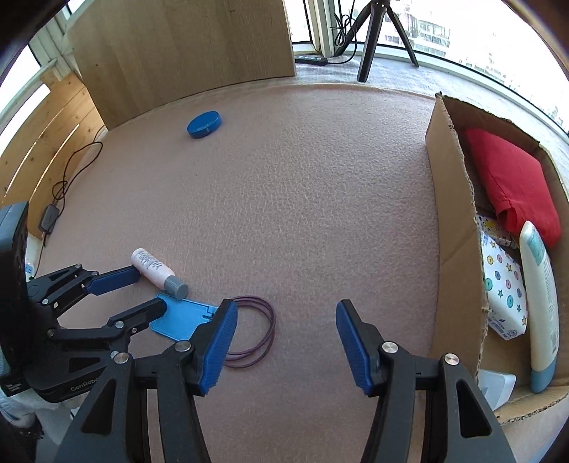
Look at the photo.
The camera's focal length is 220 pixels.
* **far object point (233, 316) vs point (271, 160):** Point (271, 160)
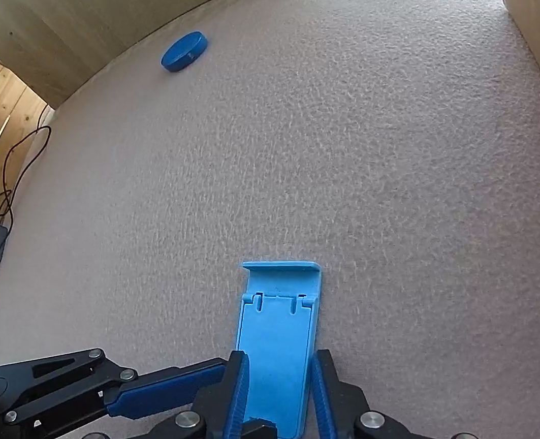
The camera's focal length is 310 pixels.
* **far object point (262, 39) vs point (459, 234):** Point (262, 39)
